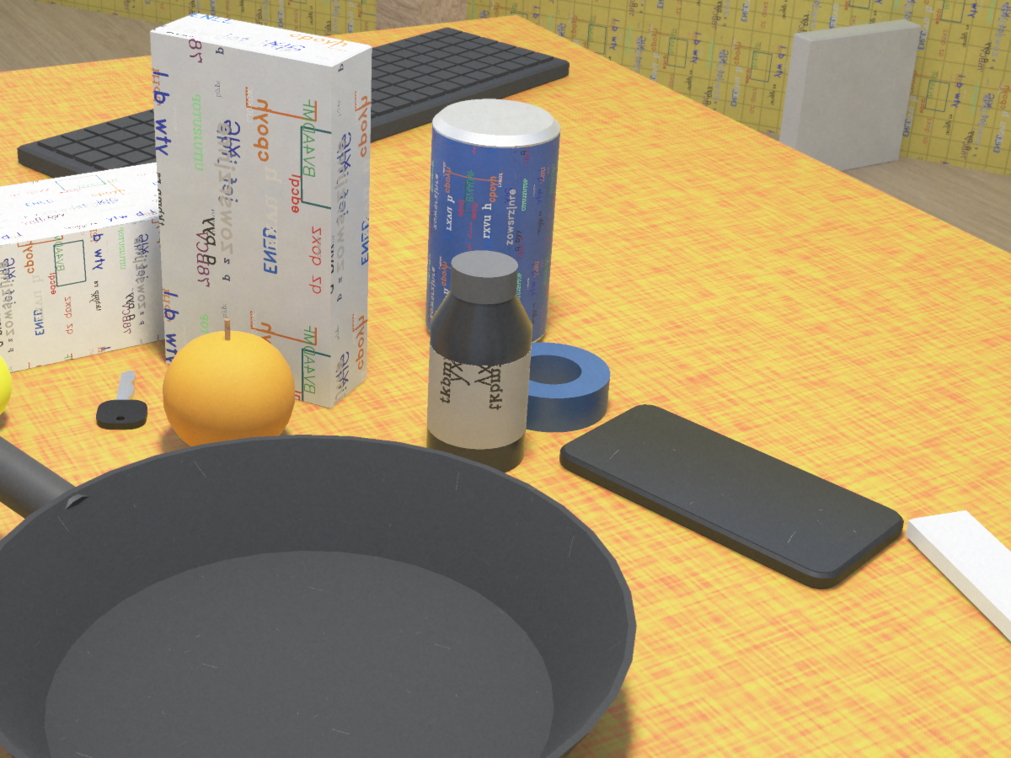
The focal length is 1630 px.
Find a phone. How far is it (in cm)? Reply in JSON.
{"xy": [735, 494], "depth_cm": 73.9}
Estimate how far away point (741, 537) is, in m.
0.71
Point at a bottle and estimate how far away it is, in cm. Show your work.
Pixel: (480, 363)
Edges: (429, 358), (529, 363)
Span in pixels = sqrt((529 - 429)**2 + (363 - 358)**2) = 100 px
Actual span ~ 4.5 cm
Depth = focal length * actual span / span in pixels = 1630 * 4.5 / 100 = 73.3 cm
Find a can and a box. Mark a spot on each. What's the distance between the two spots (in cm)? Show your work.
Can: pixel (494, 195), depth ~ 82.2 cm
Box: pixel (265, 193), depth ~ 76.8 cm
Difference in the image plane ~ 10.7 cm
Depth difference = 82.2 - 76.8 = 5.4 cm
Straight-line distance = sqrt(difference in the image plane**2 + depth difference**2) = sqrt(10.7**2 + 5.4**2) = 12.0 cm
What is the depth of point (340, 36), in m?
1.38
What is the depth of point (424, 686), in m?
0.61
